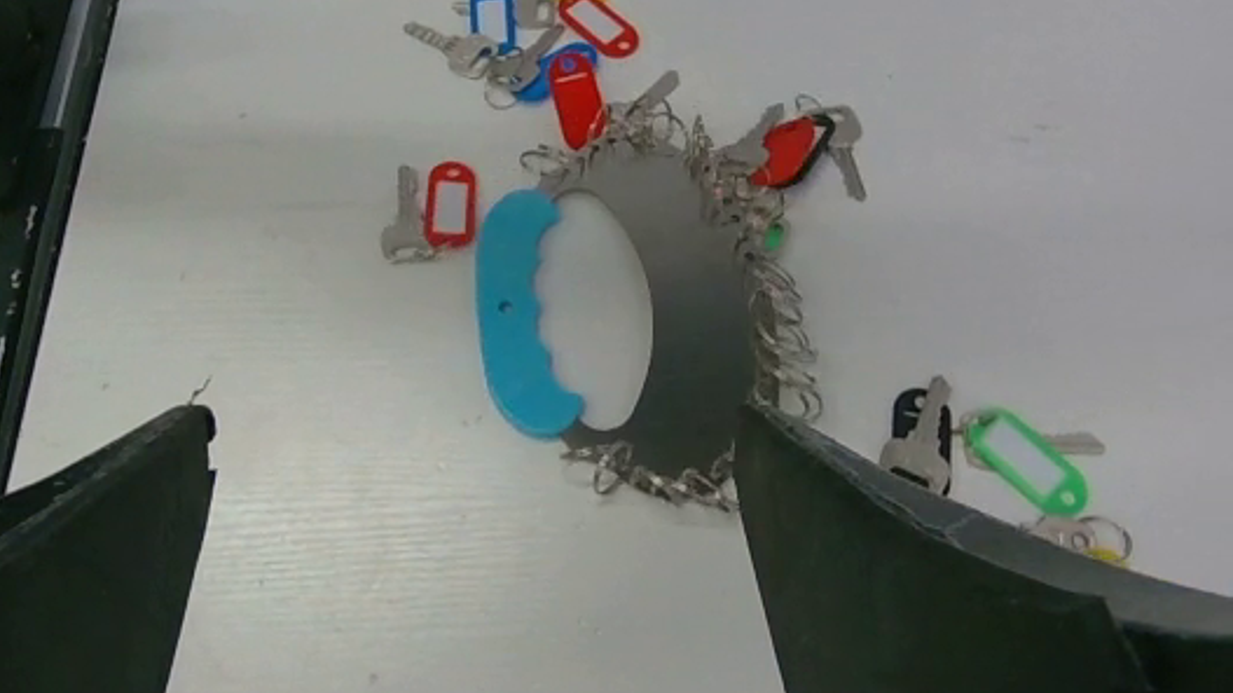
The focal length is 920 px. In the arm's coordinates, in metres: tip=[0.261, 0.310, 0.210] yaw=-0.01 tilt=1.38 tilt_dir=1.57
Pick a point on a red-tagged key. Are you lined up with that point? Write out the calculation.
Red-tagged key: at (574, 87)
Going straight down, the gripper lands at: (493, 633)
Offset right in the image ≈ 0.040 m
Offset up in the image ≈ 0.251 m
Image right, in the arm's axes = (cos(yaw), sin(yaw)) = (cos(-0.01), sin(-0.01)) = (1.000, -0.010)
Image up, in the arm's axes = (-sin(yaw), cos(yaw)) = (0.010, 1.000)
Move = offset right × image right + offset up × image up = 0.040 × (1.000, -0.010) + 0.251 × (0.010, 1.000) = (0.043, 0.251) m
Goal = tip + move = (0.261, 0.310) + (0.043, 0.251) = (0.304, 0.561) m
Length of the move = √(0.043² + 0.251²) = 0.255 m
Lined up (within 0.02 m)? 0.255 ≥ 0.02, so no
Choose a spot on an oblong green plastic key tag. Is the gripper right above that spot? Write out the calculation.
Oblong green plastic key tag: at (1002, 438)
Going straight down, the gripper lands at: (493, 633)
Offset right in the image ≈ 0.197 m
Offset up in the image ≈ 0.069 m
Image right, in the arm's axes = (cos(yaw), sin(yaw)) = (cos(-0.01), sin(-0.01)) = (1.000, -0.010)
Image up, in the arm's axes = (-sin(yaw), cos(yaw)) = (0.010, 1.000)
Move = offset right × image right + offset up × image up = 0.197 × (1.000, -0.010) + 0.069 × (0.010, 1.000) = (0.198, 0.067) m
Goal = tip + move = (0.261, 0.310) + (0.198, 0.067) = (0.459, 0.377) m
Length of the move = √(0.198² + 0.067²) = 0.209 m
Lined up (within 0.02 m)? 0.209 ≥ 0.02, so no
